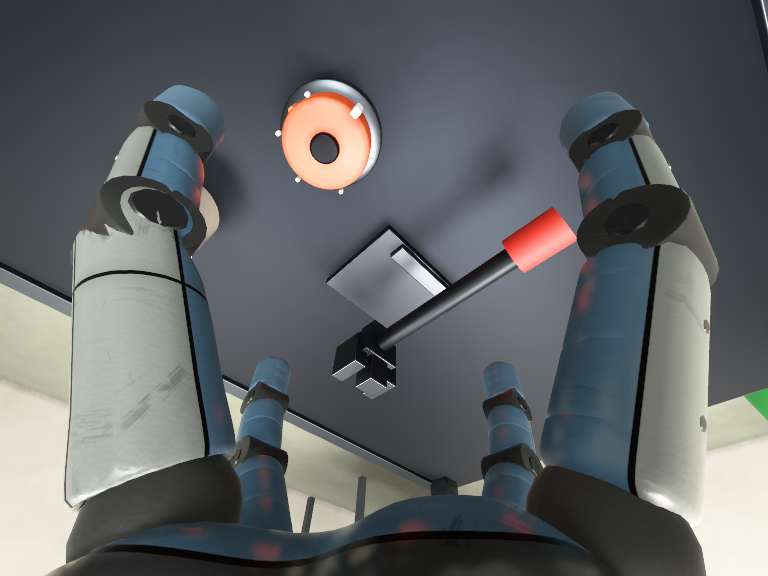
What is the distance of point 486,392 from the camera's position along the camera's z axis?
0.16m

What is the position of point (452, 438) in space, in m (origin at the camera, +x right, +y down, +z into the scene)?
(0.177, 0.389, 0.833)

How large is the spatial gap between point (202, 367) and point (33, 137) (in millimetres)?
581

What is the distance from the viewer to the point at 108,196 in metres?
0.06

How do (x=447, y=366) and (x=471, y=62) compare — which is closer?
(x=471, y=62)

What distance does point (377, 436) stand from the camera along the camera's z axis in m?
0.84

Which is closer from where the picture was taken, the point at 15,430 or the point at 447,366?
the point at 447,366

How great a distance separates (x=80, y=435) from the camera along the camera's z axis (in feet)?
0.13

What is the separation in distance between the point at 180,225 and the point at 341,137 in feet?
1.04

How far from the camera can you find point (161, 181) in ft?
0.21

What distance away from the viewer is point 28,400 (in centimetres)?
217.9

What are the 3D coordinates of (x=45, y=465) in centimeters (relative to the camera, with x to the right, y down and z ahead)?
(-217.9, 114.3, 207.5)

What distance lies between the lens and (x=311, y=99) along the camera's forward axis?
12.71 inches

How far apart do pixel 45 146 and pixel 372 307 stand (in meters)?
0.48

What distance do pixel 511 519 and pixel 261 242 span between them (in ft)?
1.67

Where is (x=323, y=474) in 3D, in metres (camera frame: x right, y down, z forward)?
(-0.547, 1.687, 2.916)

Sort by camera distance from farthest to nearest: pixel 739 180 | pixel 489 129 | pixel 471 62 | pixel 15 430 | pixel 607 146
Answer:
pixel 15 430, pixel 739 180, pixel 489 129, pixel 471 62, pixel 607 146

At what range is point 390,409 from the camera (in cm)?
75.9

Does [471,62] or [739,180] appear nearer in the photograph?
[471,62]

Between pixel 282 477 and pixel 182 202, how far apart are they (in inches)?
3.85

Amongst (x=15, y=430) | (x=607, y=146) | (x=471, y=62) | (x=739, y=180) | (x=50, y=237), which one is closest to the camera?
(x=607, y=146)

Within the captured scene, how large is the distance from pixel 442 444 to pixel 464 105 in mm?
792

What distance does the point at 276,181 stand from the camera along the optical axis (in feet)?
1.41
